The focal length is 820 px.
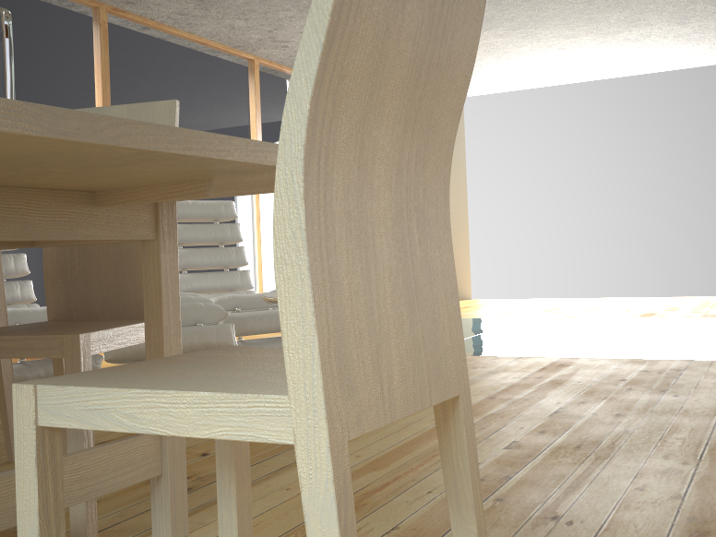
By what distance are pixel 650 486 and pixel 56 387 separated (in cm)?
148

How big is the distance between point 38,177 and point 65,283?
3.12 feet

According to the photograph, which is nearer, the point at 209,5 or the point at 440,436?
the point at 440,436

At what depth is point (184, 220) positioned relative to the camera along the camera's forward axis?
5.07 meters

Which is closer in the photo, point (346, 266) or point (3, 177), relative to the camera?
point (346, 266)

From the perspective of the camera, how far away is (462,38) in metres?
1.05

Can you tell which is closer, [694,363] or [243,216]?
[694,363]

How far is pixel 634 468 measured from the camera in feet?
6.92

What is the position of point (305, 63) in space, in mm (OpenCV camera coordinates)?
(-52, -205, 812)

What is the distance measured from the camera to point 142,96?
6.19 metres

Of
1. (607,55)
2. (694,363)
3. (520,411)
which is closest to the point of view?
(520,411)

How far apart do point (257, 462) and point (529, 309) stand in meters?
5.80

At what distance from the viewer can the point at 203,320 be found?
369 cm

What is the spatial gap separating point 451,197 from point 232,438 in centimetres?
920

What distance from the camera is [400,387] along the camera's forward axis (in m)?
0.95

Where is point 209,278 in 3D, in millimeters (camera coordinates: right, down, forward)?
(-889, 57, 4948)

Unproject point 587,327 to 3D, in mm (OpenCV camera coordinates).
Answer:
(1654, 422, 5866)

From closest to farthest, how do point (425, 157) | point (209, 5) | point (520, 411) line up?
point (425, 157) → point (520, 411) → point (209, 5)

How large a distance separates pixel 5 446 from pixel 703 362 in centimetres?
306

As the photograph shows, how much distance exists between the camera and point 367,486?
2062 millimetres

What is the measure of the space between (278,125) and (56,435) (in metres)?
6.99

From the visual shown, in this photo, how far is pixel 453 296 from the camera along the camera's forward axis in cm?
110

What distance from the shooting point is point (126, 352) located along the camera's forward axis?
3419mm
